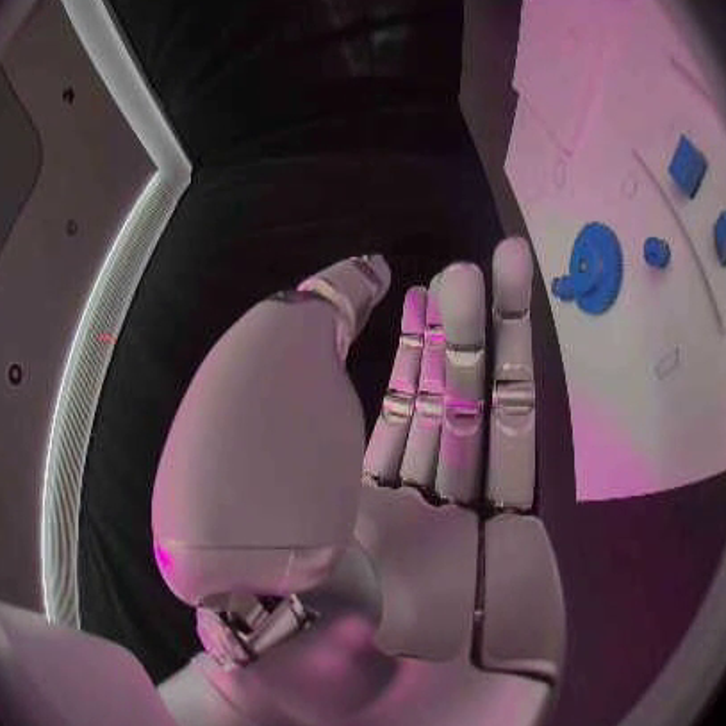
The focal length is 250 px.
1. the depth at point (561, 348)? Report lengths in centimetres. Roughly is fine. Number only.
21
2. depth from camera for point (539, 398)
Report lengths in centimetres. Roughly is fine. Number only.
27
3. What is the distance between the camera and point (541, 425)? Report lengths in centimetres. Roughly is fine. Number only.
26
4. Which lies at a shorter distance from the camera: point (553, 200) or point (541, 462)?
point (553, 200)
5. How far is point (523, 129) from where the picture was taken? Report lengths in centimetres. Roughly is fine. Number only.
23
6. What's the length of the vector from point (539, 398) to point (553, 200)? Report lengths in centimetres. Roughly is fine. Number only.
19
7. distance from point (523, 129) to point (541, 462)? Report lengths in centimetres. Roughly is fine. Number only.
35
